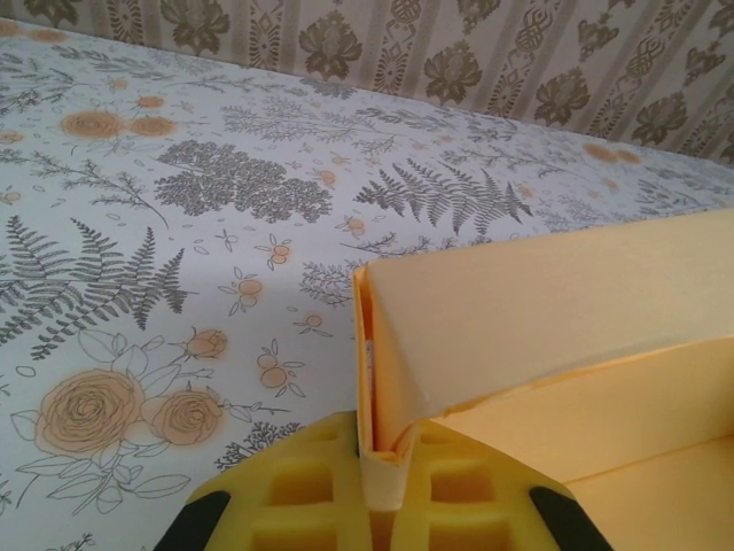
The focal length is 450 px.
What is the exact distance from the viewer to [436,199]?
0.37 metres

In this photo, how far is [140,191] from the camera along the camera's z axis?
29.6 cm

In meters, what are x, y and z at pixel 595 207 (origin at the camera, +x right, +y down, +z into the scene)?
(0.211, -0.065, 0.417)

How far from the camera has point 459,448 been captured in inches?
2.95

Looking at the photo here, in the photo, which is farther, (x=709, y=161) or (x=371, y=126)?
(x=709, y=161)

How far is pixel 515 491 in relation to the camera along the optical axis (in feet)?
0.20

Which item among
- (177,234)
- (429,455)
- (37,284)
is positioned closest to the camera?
(429,455)

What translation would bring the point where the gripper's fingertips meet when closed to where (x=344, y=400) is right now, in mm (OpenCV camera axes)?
(-15, 28, 131)

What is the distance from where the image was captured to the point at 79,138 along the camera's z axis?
12.62 inches

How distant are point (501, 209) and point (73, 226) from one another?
12.22 inches

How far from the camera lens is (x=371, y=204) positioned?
1.124ft

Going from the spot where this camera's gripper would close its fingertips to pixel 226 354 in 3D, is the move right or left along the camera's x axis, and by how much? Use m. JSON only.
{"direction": "left", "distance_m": 0.076}

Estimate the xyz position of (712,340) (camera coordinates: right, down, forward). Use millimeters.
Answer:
(53, 10, 69)

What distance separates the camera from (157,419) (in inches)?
7.80

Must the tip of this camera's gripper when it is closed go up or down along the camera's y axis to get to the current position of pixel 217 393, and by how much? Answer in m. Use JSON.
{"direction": "down", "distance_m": 0.022}

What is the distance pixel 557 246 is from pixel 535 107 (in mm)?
527

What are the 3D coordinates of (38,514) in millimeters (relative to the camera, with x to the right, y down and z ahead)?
(-124, 89, 165)

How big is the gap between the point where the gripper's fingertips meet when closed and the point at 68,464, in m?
0.16

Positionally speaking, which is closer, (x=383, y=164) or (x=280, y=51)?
(x=383, y=164)

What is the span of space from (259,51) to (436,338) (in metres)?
0.51

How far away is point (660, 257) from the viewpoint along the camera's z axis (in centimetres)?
8.5

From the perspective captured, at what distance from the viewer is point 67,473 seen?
176 millimetres

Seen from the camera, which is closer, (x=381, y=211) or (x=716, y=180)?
(x=381, y=211)

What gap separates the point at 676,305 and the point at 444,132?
0.41 meters

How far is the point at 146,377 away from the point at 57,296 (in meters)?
0.07

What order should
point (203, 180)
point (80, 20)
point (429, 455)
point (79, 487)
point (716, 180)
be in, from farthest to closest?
point (716, 180) > point (80, 20) > point (203, 180) > point (79, 487) > point (429, 455)
